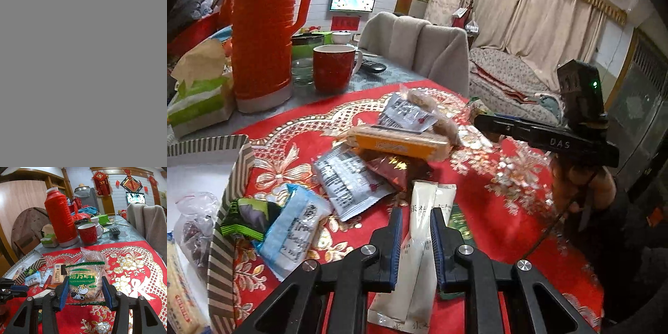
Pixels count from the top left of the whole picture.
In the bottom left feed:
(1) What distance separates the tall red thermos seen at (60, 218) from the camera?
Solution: The depth is 36.8cm.
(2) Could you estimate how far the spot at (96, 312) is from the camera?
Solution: Around 12.0cm.
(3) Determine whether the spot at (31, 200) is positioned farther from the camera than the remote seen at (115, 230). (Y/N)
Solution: Y
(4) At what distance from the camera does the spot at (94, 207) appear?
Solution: About 184.7cm.
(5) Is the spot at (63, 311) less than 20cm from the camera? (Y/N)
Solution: Y
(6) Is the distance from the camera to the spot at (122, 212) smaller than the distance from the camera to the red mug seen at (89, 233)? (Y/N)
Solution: N
